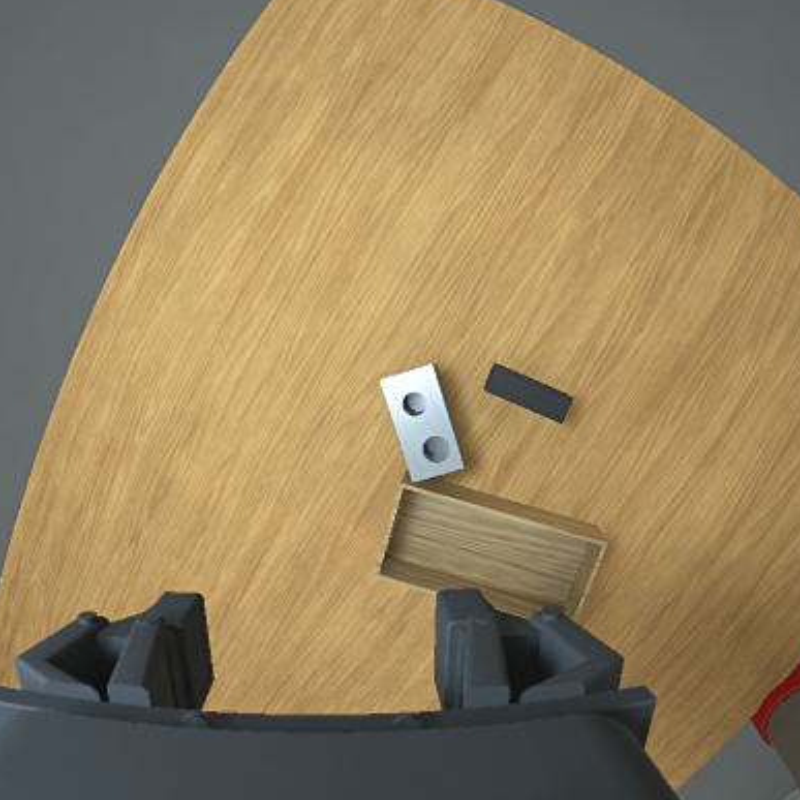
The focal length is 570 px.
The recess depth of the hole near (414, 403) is 1.3 in.
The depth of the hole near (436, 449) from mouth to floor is 1.3 in.
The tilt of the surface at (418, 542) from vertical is 90°.
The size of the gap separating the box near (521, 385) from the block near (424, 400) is 1.3 in.
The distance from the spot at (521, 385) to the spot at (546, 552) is 6.3 in.
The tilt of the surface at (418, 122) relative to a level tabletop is 0°.
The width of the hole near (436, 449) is 0.8 in.
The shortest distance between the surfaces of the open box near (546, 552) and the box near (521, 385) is 3.2 in.
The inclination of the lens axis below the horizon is 81°.
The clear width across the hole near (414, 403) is 0.8 in.
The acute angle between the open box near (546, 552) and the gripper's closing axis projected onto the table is 16°.
